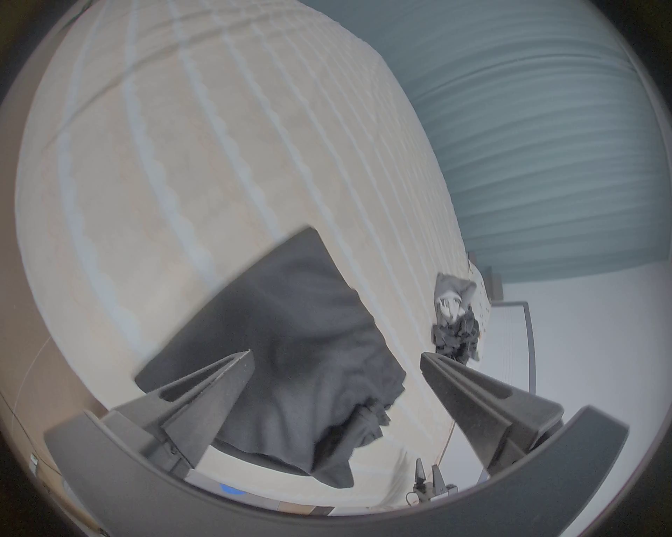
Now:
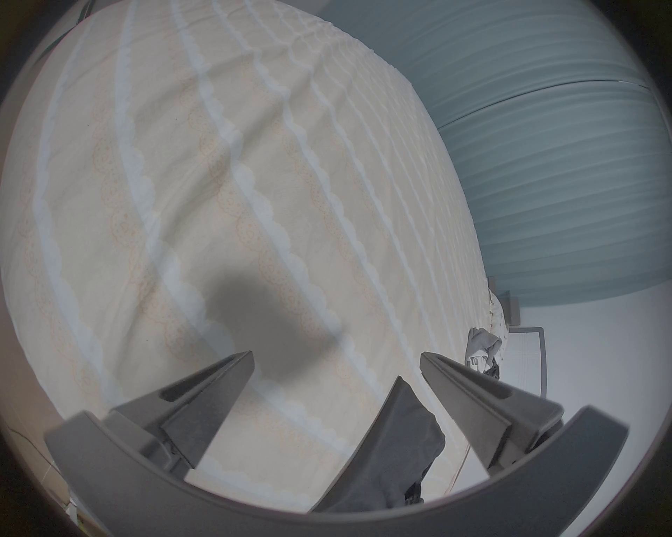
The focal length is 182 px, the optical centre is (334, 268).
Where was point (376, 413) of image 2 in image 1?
[261, 251]
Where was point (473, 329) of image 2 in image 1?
[443, 274]
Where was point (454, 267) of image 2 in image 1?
[409, 190]
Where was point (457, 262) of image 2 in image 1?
[414, 191]
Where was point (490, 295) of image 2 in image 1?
[469, 261]
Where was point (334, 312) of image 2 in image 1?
[219, 120]
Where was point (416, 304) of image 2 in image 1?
[336, 173]
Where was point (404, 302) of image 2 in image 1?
[316, 159]
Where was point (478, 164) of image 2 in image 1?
[454, 134]
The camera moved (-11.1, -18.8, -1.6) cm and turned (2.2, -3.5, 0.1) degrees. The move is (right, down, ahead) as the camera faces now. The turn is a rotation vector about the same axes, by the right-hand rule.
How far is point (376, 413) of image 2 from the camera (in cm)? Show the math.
Same point in image 1: (261, 251)
Lens distortion: too large to triangulate
Depth ≈ 18.5 cm
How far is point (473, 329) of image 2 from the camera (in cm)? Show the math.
Same point in image 1: (443, 274)
Lens distortion: too large to triangulate
Depth ≈ 55.1 cm
